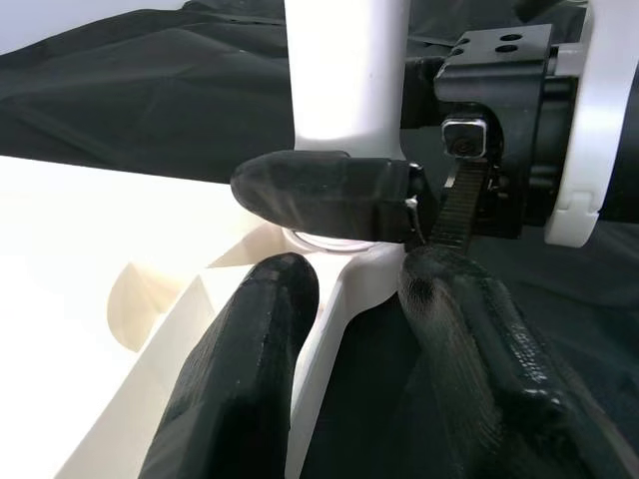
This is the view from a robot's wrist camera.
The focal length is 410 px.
distance camera the spot near (343, 71)
Give it in centimetres. Just the number. 12.5
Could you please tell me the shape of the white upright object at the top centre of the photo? Roughly cylindrical
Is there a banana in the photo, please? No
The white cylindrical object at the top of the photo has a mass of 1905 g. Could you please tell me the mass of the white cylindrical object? 1905 g
The spot at pixel (458, 213): how much farther than the spot at pixel (255, 291)? Give it in centimetres. Just the number. 3.8
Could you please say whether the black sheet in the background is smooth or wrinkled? Wrinkled
How far into the scene is the spot at pixel (534, 171), counting from the camera? Give it in centimetres. Just the number. 11.5
